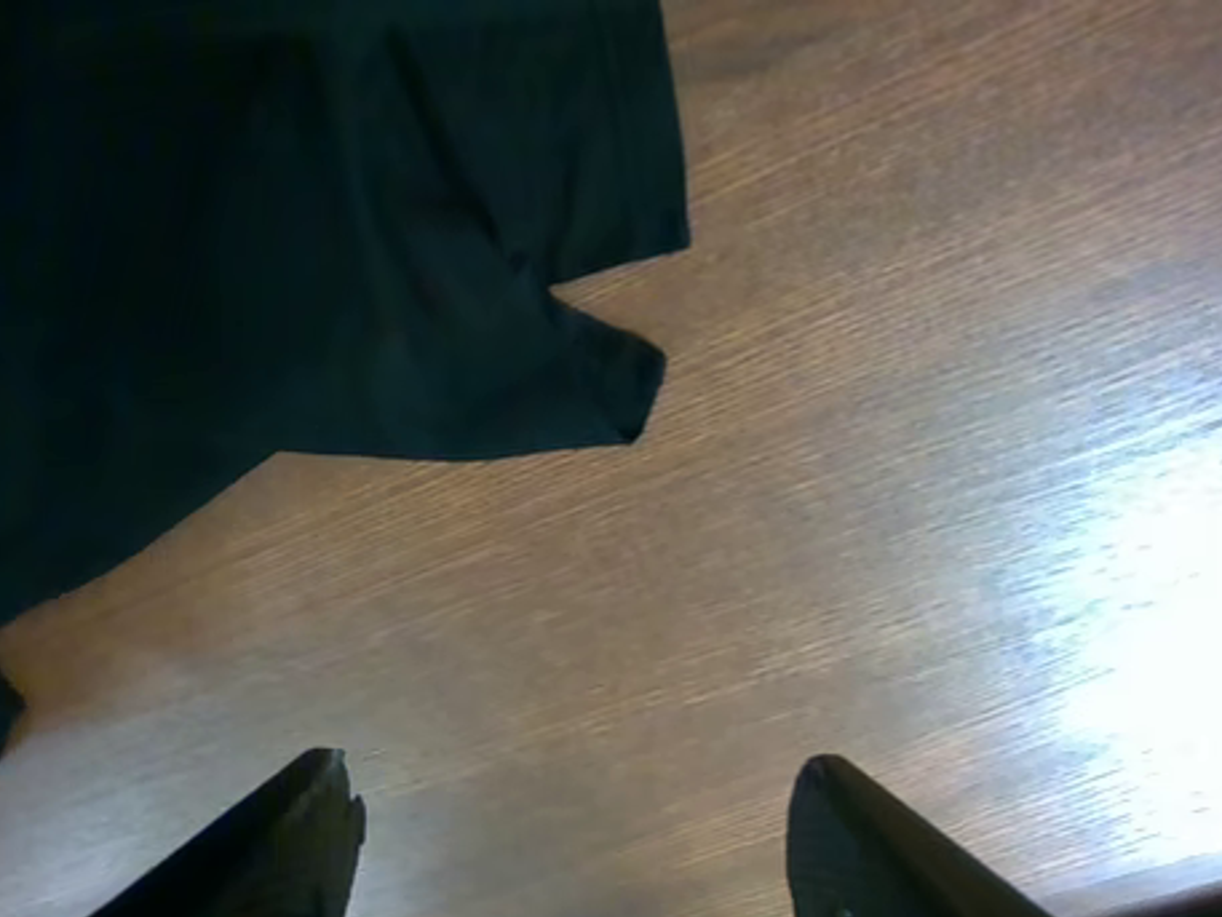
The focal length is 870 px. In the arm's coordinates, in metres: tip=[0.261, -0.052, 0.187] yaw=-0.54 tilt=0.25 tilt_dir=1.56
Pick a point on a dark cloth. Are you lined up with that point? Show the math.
Dark cloth: at (159, 241)
Spot straight below the gripper: (649, 455)
Error right in the image ≈ -0.164 m
Error up in the image ≈ 0.069 m
Image right, in the arm's axes = (cos(yaw), sin(yaw)) = (cos(-0.54), sin(-0.54)) = (0.858, -0.514)
Image up, in the arm's axes = (-sin(yaw), cos(yaw)) = (0.514, 0.858)
Move = error right × image right + error up × image up = -0.164 × (0.858, -0.514) + 0.069 × (0.514, 0.858) = (-0.105, 0.143) m
New position = tip + move = (0.261, -0.052) + (-0.105, 0.143) = (0.156, 0.091) m
Length of the move = √((-0.105)² + 0.143²) = 0.177 m
Lined up (within 0.02 m)? 0.177 ≥ 0.02, so no
